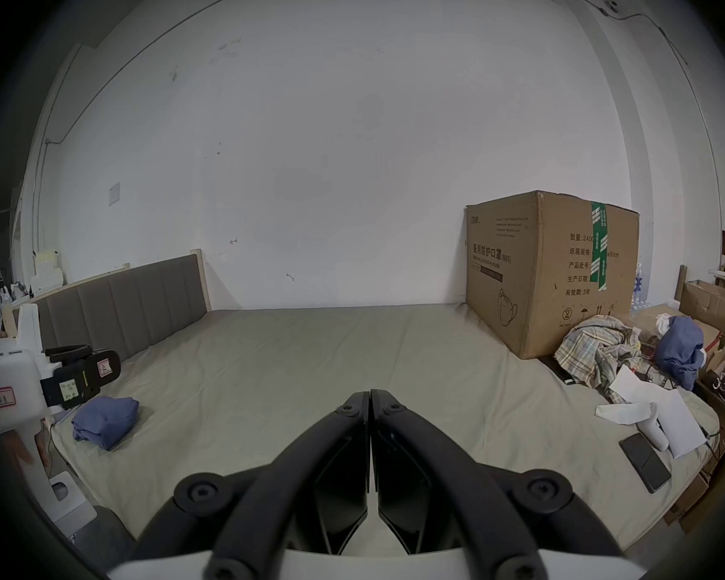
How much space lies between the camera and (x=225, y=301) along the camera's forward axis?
131.9 centimetres

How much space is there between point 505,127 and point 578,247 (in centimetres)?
85.3

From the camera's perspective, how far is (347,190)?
43.68 inches

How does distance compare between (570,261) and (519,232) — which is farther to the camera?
(519,232)

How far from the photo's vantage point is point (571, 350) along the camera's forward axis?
48.0cm

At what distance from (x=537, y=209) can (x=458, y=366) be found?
0.488 meters

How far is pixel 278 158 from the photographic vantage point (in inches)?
43.07

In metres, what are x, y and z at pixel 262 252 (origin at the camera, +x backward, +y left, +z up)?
(-1.228, 0.543, 0.203)

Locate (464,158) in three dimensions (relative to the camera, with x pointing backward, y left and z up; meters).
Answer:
(-1.002, -0.499, 0.653)

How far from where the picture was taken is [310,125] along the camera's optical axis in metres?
1.032

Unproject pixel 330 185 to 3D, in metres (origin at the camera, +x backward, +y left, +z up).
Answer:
(-1.111, 0.165, 0.514)

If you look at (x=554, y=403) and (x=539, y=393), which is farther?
(x=539, y=393)

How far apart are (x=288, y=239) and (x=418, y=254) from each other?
0.671 meters

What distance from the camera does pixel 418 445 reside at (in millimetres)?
63

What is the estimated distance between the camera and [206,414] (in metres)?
0.451

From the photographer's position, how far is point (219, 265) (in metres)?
1.270

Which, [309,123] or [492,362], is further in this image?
[309,123]

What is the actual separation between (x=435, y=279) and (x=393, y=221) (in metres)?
0.360

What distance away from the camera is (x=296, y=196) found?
3.736 feet

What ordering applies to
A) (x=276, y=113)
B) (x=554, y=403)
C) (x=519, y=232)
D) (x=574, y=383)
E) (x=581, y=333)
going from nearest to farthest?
(x=554, y=403) → (x=574, y=383) → (x=581, y=333) → (x=519, y=232) → (x=276, y=113)

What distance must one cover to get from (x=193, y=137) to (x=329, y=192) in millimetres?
1051

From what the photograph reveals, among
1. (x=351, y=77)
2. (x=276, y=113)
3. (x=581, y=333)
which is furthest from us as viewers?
(x=276, y=113)

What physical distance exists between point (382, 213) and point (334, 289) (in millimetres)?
456
